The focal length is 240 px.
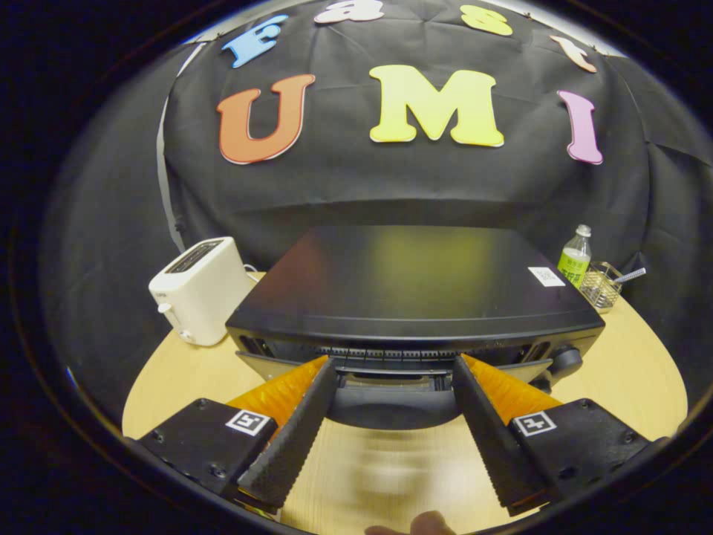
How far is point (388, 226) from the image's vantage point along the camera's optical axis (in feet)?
1.05

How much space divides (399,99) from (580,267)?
59.8 cm

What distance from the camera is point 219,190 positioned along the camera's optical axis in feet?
1.93

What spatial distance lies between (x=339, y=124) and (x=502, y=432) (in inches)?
26.01

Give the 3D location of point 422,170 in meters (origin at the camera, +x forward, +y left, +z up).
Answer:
(0.518, -0.151, 0.271)

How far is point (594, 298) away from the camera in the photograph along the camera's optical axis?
12.41 inches

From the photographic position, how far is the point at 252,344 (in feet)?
0.57

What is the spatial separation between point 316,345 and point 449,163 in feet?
1.82

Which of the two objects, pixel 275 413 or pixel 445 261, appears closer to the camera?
pixel 275 413

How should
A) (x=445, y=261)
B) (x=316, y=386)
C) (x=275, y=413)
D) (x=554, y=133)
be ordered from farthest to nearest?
(x=554, y=133) → (x=445, y=261) → (x=316, y=386) → (x=275, y=413)

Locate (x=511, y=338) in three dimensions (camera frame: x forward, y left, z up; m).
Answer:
(0.125, -0.098, -0.054)

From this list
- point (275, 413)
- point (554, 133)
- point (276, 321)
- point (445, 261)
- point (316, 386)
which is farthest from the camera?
point (554, 133)

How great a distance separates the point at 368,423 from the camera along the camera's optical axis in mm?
126

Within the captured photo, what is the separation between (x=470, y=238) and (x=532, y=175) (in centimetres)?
44.7

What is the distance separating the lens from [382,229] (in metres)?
0.31

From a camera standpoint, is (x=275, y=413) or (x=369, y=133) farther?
(x=369, y=133)

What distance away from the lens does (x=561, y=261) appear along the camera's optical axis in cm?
32.3

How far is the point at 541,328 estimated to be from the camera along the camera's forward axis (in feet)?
0.41

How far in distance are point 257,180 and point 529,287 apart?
25.77 inches

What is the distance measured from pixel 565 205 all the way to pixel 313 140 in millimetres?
735

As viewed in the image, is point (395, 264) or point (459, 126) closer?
point (395, 264)

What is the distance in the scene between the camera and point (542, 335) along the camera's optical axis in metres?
0.12

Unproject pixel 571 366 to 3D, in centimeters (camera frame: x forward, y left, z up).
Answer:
(11.6, -16.9, -9.5)
